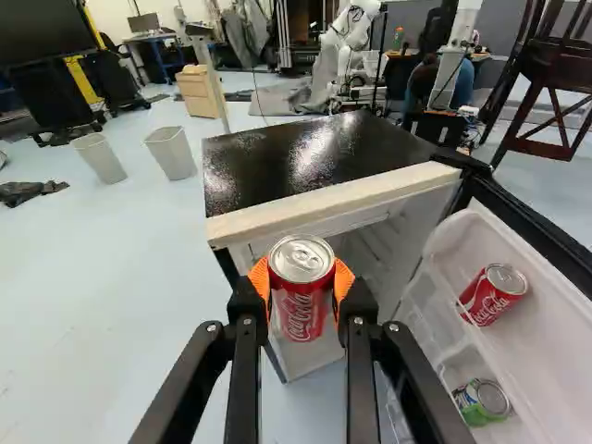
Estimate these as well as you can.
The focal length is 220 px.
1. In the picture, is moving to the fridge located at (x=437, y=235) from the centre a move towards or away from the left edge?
Away from
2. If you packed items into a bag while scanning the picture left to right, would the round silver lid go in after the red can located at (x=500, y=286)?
No
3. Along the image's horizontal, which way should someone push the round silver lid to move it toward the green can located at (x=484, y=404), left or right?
Right
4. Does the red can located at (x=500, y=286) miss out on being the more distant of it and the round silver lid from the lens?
No
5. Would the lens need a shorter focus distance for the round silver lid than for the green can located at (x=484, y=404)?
Yes
